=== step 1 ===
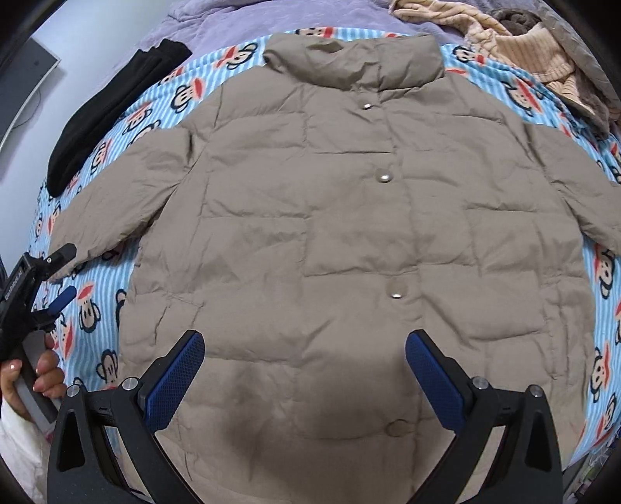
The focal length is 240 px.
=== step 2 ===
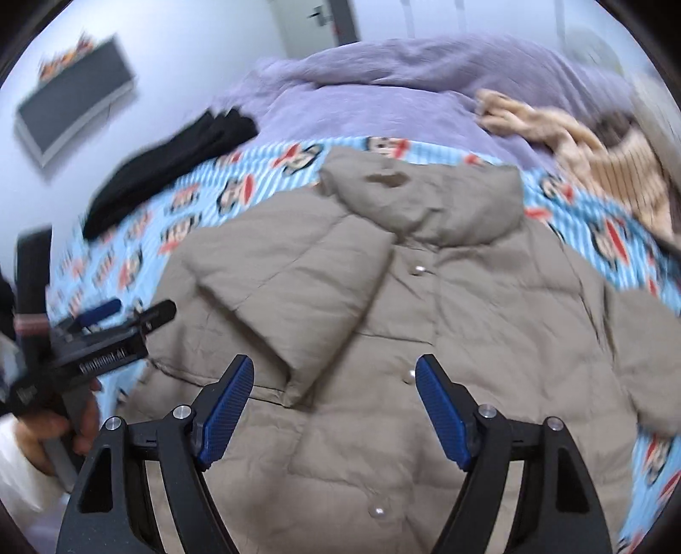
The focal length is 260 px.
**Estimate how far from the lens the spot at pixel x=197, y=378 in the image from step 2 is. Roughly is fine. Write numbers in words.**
Twenty centimetres.

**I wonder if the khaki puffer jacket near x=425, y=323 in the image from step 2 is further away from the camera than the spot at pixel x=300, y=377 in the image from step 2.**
Yes.

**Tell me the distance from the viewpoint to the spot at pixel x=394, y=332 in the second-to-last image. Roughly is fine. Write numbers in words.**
Fifteen centimetres.

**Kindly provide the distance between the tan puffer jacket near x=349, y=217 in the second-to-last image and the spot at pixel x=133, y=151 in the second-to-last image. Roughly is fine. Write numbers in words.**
Thirty-two centimetres.

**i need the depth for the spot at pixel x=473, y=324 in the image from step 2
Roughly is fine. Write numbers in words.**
Twenty-one centimetres.

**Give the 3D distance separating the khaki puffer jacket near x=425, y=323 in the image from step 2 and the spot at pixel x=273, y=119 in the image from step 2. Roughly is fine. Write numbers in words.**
Fifty-nine centimetres.

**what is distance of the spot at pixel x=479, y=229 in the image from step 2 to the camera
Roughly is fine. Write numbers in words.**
Twenty-three centimetres.

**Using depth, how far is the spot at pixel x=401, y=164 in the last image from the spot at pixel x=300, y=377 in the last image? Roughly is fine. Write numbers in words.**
Twenty-six centimetres.

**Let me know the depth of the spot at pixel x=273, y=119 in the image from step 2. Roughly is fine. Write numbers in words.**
Fifty-three centimetres.

